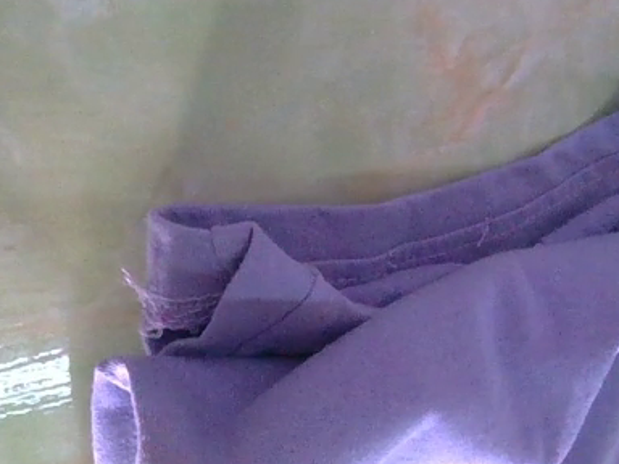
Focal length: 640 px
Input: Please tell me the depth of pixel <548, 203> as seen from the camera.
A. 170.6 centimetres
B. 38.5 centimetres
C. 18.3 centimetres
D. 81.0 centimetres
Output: C
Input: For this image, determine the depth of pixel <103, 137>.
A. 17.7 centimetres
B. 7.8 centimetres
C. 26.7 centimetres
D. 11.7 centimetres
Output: D
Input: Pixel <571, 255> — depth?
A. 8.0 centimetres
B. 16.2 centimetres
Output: B
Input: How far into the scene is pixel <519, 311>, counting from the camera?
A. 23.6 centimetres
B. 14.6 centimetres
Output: B
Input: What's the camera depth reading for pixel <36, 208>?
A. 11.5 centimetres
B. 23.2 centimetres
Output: A
